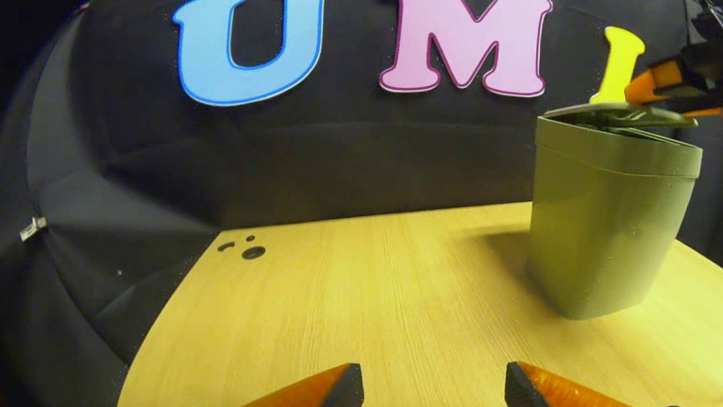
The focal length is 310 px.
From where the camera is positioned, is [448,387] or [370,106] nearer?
[448,387]

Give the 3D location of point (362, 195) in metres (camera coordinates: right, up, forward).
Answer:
(0.002, 0.019, 0.667)

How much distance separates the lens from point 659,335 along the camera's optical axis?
22.1 cm

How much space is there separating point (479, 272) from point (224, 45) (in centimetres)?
67.1

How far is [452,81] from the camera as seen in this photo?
0.536 metres

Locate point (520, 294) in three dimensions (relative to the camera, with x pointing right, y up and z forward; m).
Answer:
(0.242, -0.157, 0.398)

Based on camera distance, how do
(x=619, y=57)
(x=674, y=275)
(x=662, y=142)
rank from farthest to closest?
1. (x=619, y=57)
2. (x=674, y=275)
3. (x=662, y=142)

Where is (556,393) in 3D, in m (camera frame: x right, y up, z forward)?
(0.078, -0.090, 0.083)

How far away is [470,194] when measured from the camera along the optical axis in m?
0.672

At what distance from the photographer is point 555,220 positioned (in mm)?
354

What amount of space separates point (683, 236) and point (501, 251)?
1.950ft

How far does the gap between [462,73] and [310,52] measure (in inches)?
11.53

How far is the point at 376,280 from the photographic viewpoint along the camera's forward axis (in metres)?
0.486

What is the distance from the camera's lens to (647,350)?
0.209 m

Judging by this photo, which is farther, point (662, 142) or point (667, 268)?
point (667, 268)

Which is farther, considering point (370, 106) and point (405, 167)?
point (405, 167)

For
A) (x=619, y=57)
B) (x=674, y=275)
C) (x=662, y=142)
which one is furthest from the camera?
(x=619, y=57)

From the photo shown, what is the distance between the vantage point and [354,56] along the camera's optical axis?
0.510 meters

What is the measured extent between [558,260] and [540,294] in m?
0.080

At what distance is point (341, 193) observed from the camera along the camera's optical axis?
66.1 cm

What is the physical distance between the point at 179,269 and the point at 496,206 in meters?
0.851

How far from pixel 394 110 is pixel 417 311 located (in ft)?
1.375

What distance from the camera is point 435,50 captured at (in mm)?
503
